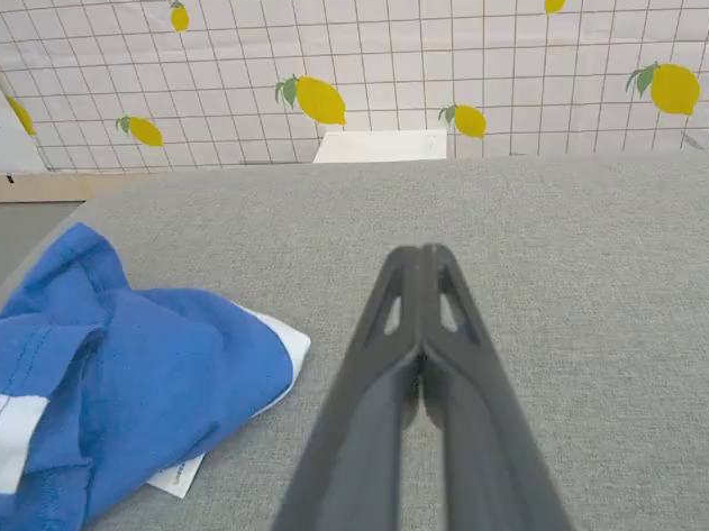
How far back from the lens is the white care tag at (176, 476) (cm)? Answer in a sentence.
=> The range from the camera to the white care tag at (176, 476) is 25.6cm.
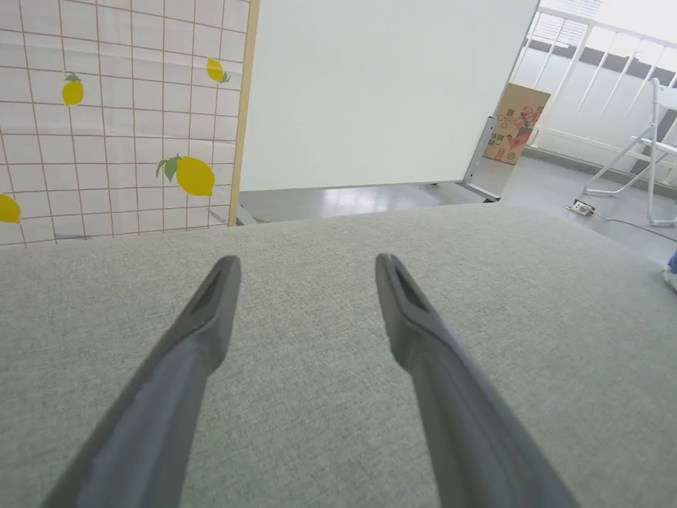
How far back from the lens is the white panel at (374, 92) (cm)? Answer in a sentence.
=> The range from the camera to the white panel at (374, 92) is 107.1cm.
